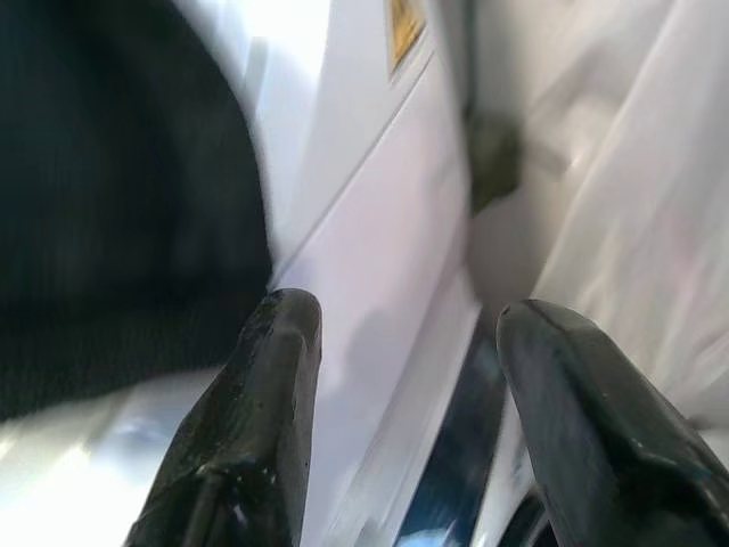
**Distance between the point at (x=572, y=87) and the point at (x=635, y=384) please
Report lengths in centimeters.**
27.7 centimeters

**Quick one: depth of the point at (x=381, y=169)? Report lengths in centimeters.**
19.6 centimeters

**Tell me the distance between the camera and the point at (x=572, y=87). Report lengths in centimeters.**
29.1 centimeters

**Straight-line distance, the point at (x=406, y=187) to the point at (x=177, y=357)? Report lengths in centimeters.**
15.0 centimeters

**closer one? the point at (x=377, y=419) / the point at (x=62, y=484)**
the point at (x=62, y=484)

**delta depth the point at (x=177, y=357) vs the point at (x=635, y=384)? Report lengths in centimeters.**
3.0 centimeters

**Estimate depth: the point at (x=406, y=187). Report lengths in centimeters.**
22.2 centimeters

